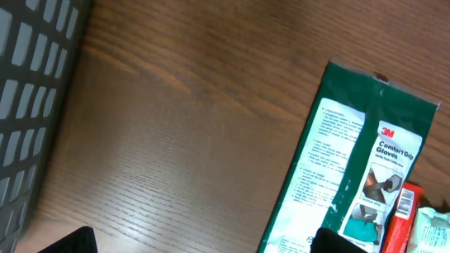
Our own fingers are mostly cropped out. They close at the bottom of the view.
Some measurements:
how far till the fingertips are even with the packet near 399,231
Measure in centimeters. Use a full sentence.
Along where the gripper points, the separation between its tips and the packet near 399,231 is 16.0cm.
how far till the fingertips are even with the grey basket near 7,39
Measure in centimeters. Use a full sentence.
Along where the gripper points, the separation between its tips and the grey basket near 7,39 is 9.3cm.
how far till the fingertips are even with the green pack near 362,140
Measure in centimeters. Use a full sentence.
Along where the gripper points, the separation between its tips and the green pack near 362,140 is 19.4cm.
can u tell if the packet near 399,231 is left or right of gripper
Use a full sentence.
In this image, the packet near 399,231 sits on the gripper's right.
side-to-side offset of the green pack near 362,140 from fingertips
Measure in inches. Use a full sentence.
The lateral move that lines the hand up with the green pack near 362,140 is 6.9in to the right.
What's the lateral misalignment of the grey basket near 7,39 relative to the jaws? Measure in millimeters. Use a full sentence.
I need to move sideways to line up with the grey basket near 7,39, and the move is 111mm to the left.
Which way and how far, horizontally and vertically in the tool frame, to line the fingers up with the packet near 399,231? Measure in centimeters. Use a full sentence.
To center the packet near 399,231 on the tool axis, the gripper moves 22.5cm to the right and 14.6cm down.
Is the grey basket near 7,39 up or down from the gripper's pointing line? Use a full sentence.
In the tool frame, the vertical direction toward the grey basket near 7,39 is up.
